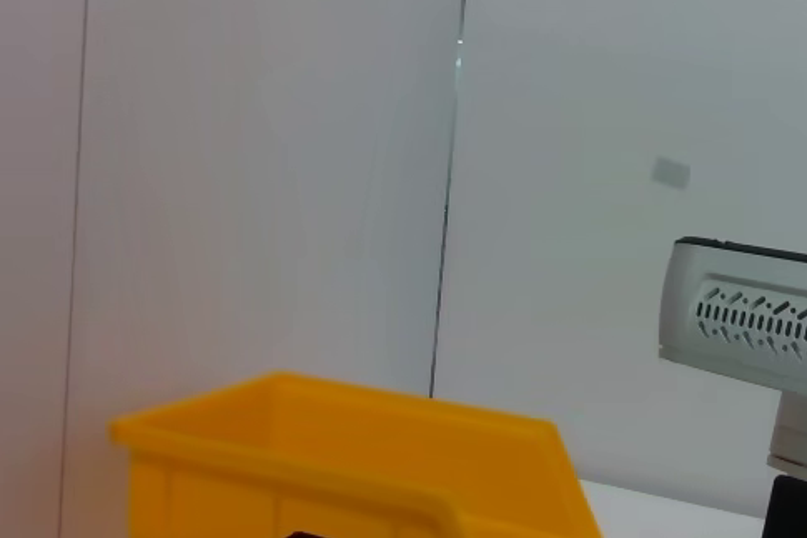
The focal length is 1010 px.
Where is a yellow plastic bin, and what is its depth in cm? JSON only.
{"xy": [321, 438], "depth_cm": 59.7}
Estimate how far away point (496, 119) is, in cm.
86.6
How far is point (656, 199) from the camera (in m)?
0.821
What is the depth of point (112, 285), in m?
0.554
